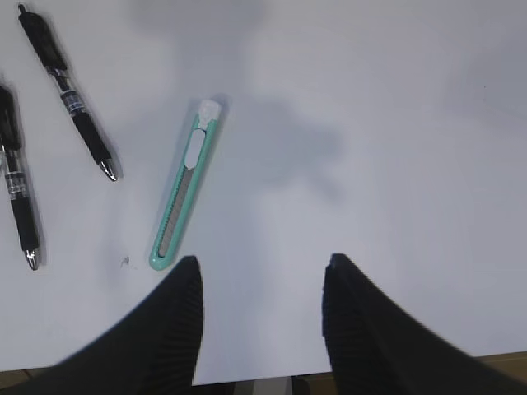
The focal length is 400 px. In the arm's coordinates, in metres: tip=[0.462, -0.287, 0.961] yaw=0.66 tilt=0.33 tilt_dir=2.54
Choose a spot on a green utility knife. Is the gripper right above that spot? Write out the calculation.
Green utility knife: at (170, 230)
Going straight down, the gripper lands at: (281, 190)
Offset right in the image: about -0.079 m
Offset up in the image: about -0.028 m
Image right, in the arm's axes = (cos(yaw), sin(yaw)) = (cos(0.66), sin(0.66)) = (0.790, 0.613)
Image up, in the arm's axes = (-sin(yaw), cos(yaw)) = (-0.613, 0.790)
Move = offset right * image right + offset up * image up = -0.079 * (0.790, 0.613) + (-0.028) * (-0.613, 0.790) = (-0.045, -0.071) m
New position = tip + move = (0.462, -0.287) + (-0.045, -0.071) = (0.417, -0.358) m
Distance to move = sqrt((-0.045)^2 + (-0.071)^2) = 0.084 m
Lined up (within 0.02 m)? 0.084 >= 0.02, so no
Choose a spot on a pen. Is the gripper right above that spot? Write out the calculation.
Pen: at (10, 140)
Going straight down, the gripper lands at: (281, 190)
Offset right in the image: about -0.199 m
Offset up in the image: about 0.037 m
Image right, in the arm's axes = (cos(yaw), sin(yaw)) = (cos(0.66), sin(0.66)) = (0.790, 0.613)
Image up, in the arm's axes = (-sin(yaw), cos(yaw)) = (-0.613, 0.790)
Move = offset right * image right + offset up * image up = -0.199 * (0.790, 0.613) + 0.037 * (-0.613, 0.790) = (-0.180, -0.093) m
New position = tip + move = (0.462, -0.287) + (-0.180, -0.093) = (0.282, -0.380) m
Distance to move = sqrt((-0.180)^2 + (-0.093)^2) = 0.203 m
Lined up (within 0.02 m)? 0.203 >= 0.02, so no
